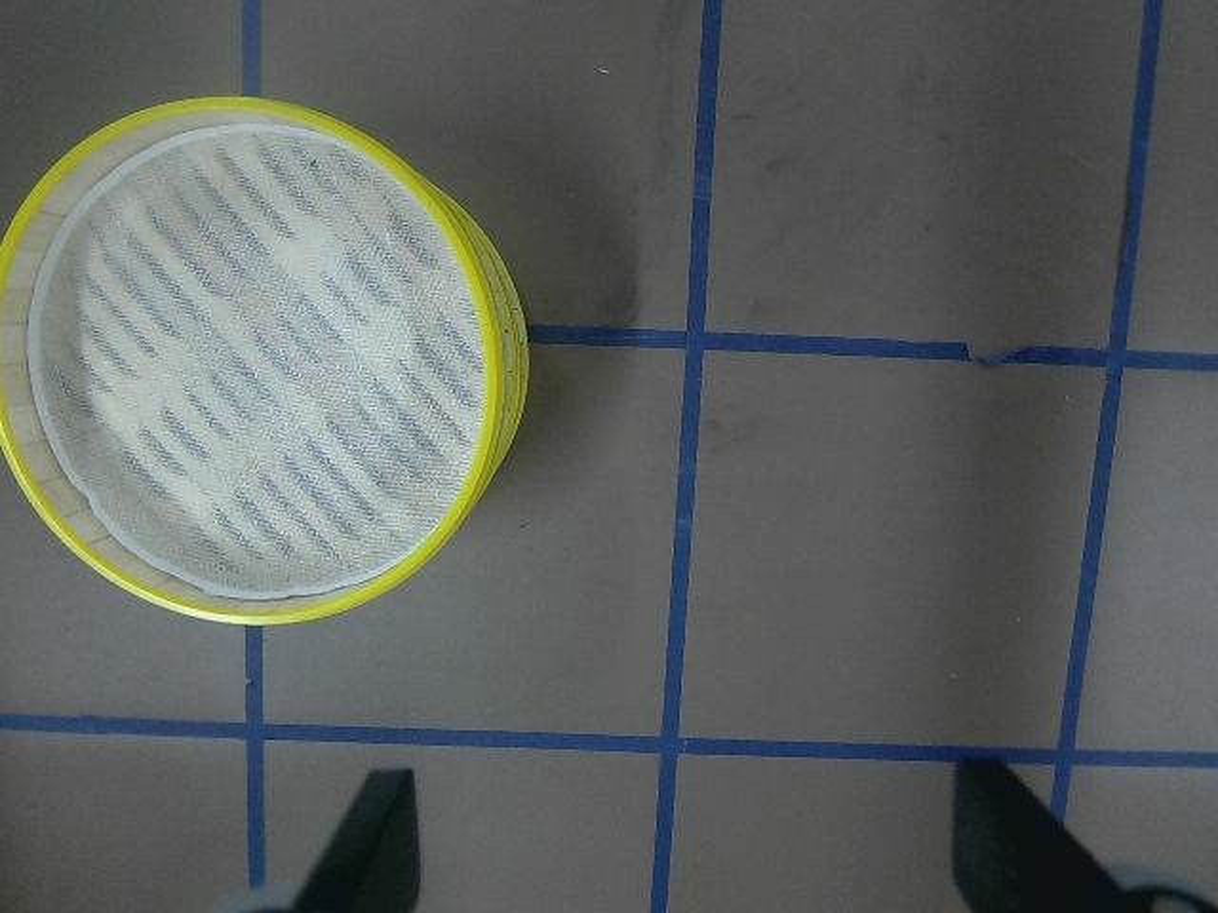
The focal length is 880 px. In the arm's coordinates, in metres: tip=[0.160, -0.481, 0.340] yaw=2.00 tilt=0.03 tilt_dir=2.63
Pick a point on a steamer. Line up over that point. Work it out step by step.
Steamer: at (499, 324)
Where the gripper would land: (625, 509)
Offset right in the image ≈ -0.054 m
Offset up in the image ≈ 0.097 m
Image right, in the arm's axes = (cos(yaw), sin(yaw)) = (cos(2.00), sin(2.00)) = (-0.416, 0.909)
Image up, in the arm's axes = (-sin(yaw), cos(yaw)) = (-0.909, -0.416)
Move = offset right × image right + offset up × image up = -0.054 × (-0.416, 0.909) + 0.097 × (-0.909, -0.416) = (-0.066, -0.089) m
Target = tip + move = (0.160, -0.481) + (-0.066, -0.089) = (0.094, -0.570) m
Length of the move = √((-0.066)² + (-0.089)²) = 0.111 m
Lined up already (within 0.02 m)? 0.111 ≥ 0.02, so no
